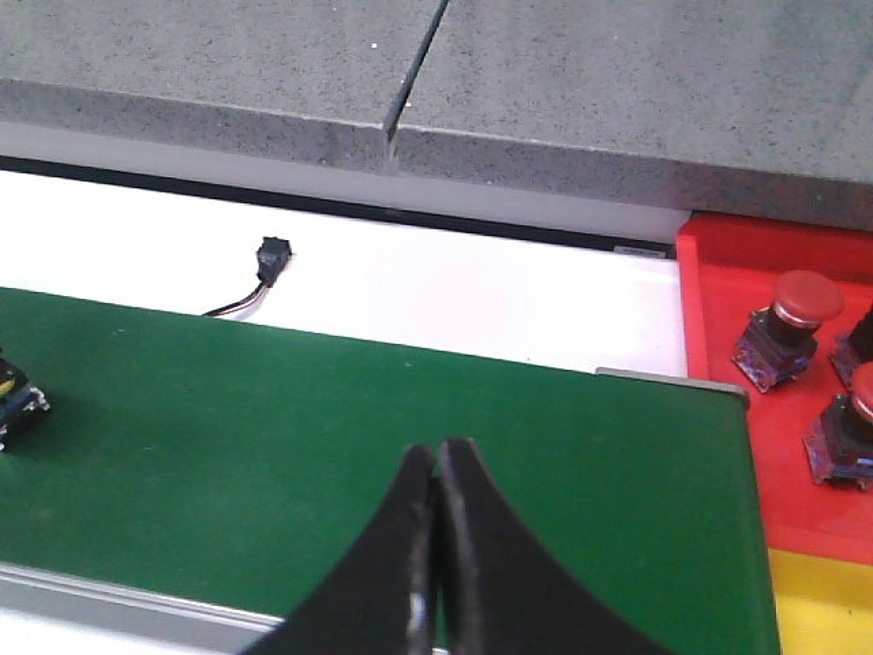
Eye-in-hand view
Q: Is the red tray at (731, 255) lost if only the left half of the frame is kept?
A: Yes
Q: Should a planner that only sees the left half of the picture be able to grasp the red tray at (731, 255)?
A: No
